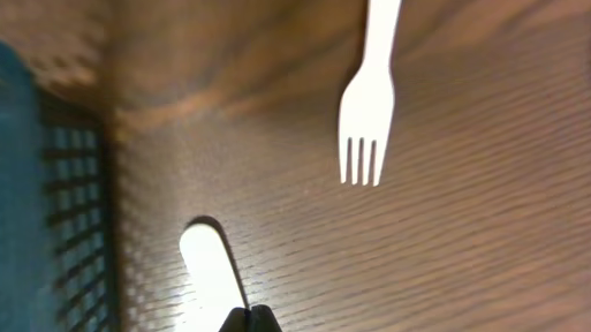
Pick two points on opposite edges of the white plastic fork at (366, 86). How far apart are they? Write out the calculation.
Physical size ≈ 2.3 cm
Edges: (348, 84), (393, 91)
Size in the image = sqrt((393 - 348)^2 + (91 - 84)^2) = 46 px
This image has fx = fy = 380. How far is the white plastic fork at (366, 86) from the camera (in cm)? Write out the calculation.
Distance from the camera = focal length * physical size / size in the image = 380 * 2.3 / 46 = 19.0 cm
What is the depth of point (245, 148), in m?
0.20
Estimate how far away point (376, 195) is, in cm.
19.6
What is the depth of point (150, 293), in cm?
20.9
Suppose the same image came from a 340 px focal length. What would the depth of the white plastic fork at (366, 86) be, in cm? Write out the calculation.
Distance from the camera = focal length * physical size / size in the image = 340 * 2.3 / 46 = 17.0 cm
